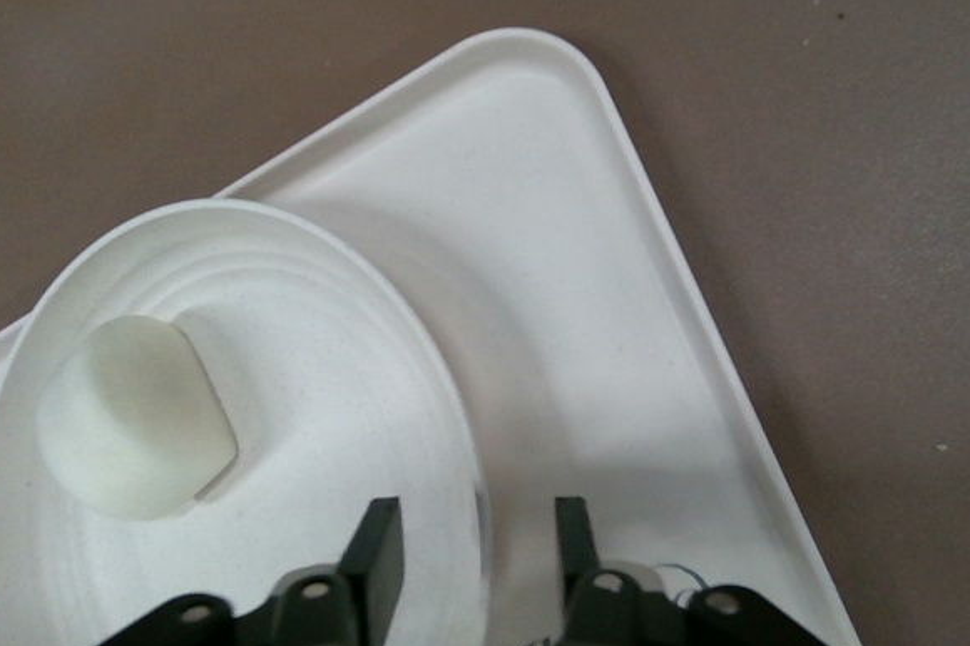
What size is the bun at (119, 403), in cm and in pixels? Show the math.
True size ≈ 6.3 cm
Endpoints: (86, 337), (174, 514)
Size in the image = √((174 − 86)² + (514 − 337)²) = 198 px
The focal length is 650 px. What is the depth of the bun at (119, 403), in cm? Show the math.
Depth = focal length × true size ÷ size in the image = 650 × 6.3 ÷ 198 = 20.7 cm
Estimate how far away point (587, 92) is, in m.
0.180
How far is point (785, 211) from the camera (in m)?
0.167
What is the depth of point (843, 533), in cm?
15.6
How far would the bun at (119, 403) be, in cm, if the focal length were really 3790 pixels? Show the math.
Depth = focal length × true size ÷ size in the image = 3790 × 6.3 ÷ 198 = 120.6 cm
